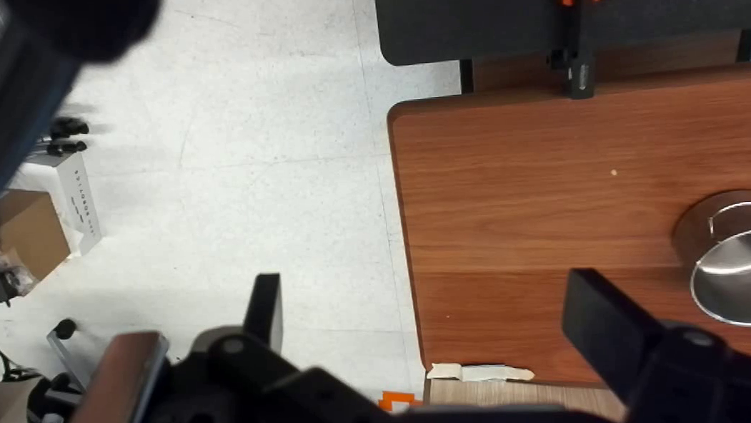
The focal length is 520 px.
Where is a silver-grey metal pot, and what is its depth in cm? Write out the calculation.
Pixel: (732, 232)
Endpoints: (732, 191), (732, 323)
Size in the image = 323 - 191 = 132 px
Physical size ≈ 11.2 cm
Depth = focal length * physical size / size in the image = 520 * 11.2 / 132 = 44.1 cm
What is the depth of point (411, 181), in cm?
52.3
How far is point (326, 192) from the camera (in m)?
1.49
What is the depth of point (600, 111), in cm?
44.4
